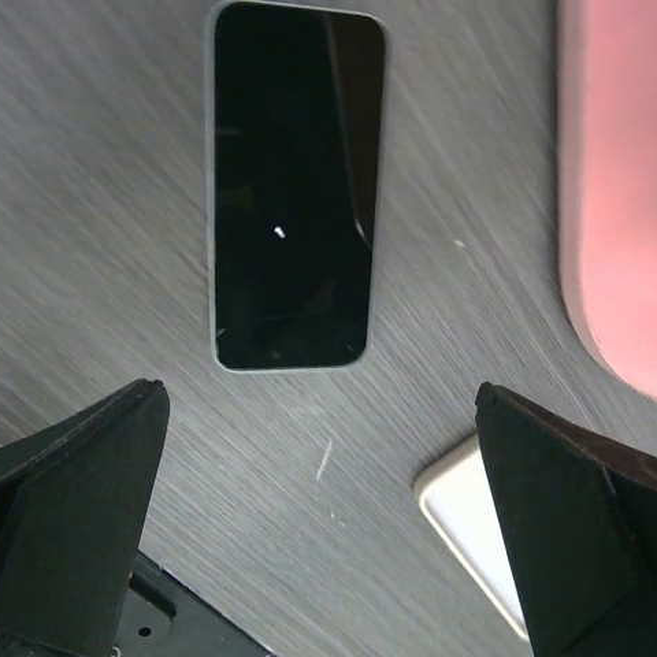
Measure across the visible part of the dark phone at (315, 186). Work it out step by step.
Physical span ≈ 6.9 cm
Endpoints: (208, 186), (377, 186)
Apparent span = 377 - 208 = 169 px
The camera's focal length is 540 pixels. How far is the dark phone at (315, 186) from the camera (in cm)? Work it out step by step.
Depth = focal length * physical span / apparent span = 540 * 6.9 / 169 = 22.0 cm
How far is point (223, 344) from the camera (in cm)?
23.2
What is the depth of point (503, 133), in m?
0.237
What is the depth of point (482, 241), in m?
0.251
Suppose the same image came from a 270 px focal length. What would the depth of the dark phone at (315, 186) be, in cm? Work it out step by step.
Depth = focal length * physical span / apparent span = 270 * 6.9 / 169 = 11.0 cm
